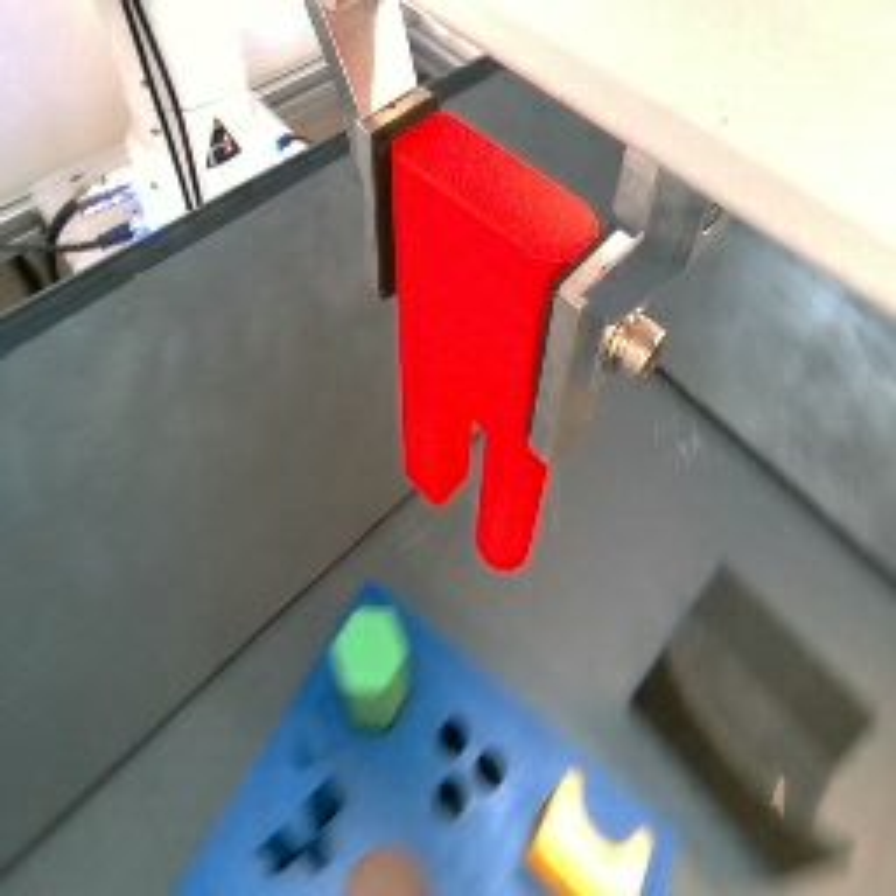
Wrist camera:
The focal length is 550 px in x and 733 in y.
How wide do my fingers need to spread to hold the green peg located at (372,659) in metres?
0.042
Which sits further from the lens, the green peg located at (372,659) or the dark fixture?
dark fixture
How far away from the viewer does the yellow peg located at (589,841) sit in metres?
0.269
